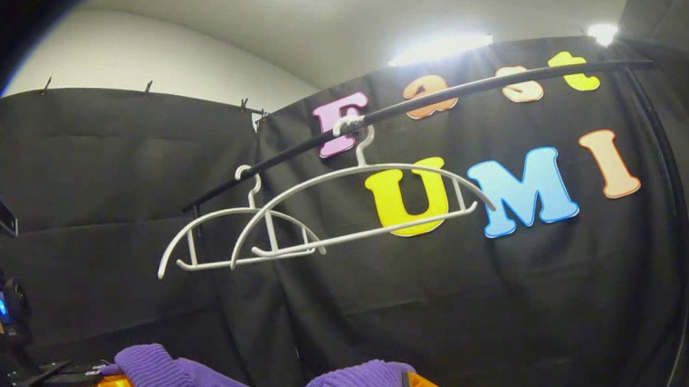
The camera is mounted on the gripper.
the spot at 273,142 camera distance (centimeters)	155
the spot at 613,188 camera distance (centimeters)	67
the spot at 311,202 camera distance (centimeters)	130
